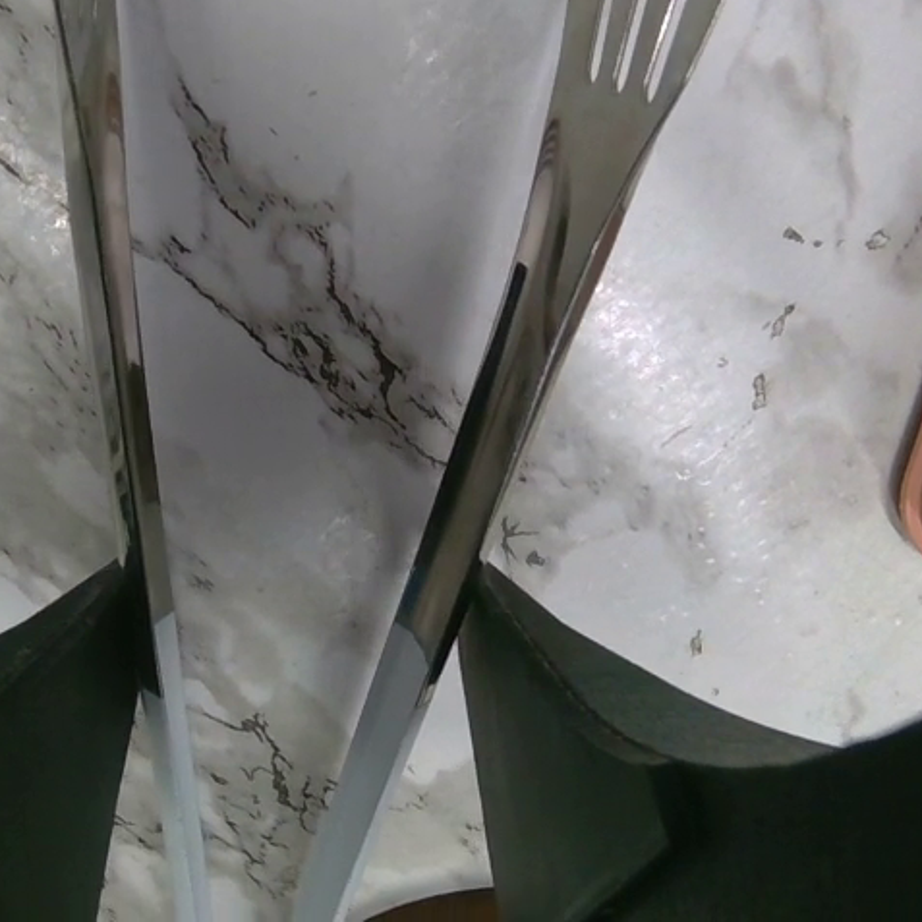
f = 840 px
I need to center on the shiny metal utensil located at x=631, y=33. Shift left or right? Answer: Right.
